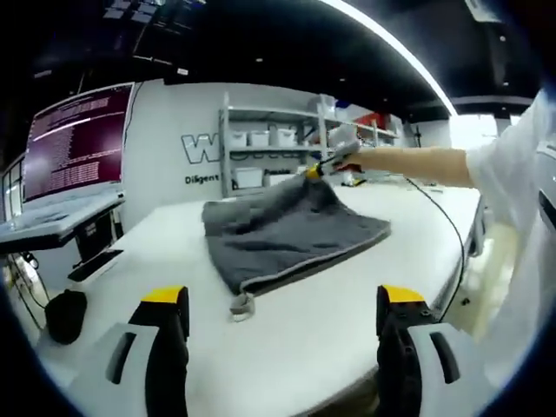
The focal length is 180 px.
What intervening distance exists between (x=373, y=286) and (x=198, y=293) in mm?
213

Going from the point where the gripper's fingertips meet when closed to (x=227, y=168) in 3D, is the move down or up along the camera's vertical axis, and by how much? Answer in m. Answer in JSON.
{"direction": "up", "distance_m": 0.557}

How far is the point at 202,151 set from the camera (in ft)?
8.521

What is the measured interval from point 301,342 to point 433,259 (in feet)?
0.785

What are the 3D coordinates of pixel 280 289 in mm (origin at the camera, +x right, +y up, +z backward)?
(-2, -96, -204)

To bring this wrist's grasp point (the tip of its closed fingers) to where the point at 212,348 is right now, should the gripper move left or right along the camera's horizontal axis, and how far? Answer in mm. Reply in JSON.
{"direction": "left", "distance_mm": 55}

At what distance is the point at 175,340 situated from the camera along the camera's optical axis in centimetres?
6.0

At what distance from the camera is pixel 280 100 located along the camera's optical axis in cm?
309.9

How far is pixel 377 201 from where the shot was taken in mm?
739

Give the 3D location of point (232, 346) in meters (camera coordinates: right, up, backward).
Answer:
(-0.041, -0.115, -0.118)

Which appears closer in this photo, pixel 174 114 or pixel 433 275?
pixel 433 275

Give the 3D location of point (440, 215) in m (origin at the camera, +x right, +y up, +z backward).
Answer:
(0.490, -0.023, -0.415)

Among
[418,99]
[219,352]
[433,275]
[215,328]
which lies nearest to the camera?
[219,352]

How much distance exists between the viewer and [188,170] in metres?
2.519

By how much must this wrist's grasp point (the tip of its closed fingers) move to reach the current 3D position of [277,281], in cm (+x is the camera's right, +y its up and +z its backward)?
(-0.3, -4.3, -9.8)

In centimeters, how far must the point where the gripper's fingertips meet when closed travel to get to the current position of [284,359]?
6.7

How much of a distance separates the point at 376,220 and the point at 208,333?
0.402m

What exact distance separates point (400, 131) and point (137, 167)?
6.607m

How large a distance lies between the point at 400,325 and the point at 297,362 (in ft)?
0.272

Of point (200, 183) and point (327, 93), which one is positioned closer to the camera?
point (200, 183)

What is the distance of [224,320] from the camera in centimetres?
15.1

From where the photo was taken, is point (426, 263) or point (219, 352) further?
point (426, 263)

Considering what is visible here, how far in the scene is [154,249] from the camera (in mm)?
326

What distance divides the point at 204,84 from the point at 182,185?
175.4 cm

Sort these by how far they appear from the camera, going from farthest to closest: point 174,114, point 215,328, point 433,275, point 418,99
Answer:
point 418,99 > point 174,114 > point 433,275 > point 215,328

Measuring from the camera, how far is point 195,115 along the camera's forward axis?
244.0 centimetres

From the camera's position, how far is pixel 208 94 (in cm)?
247.0
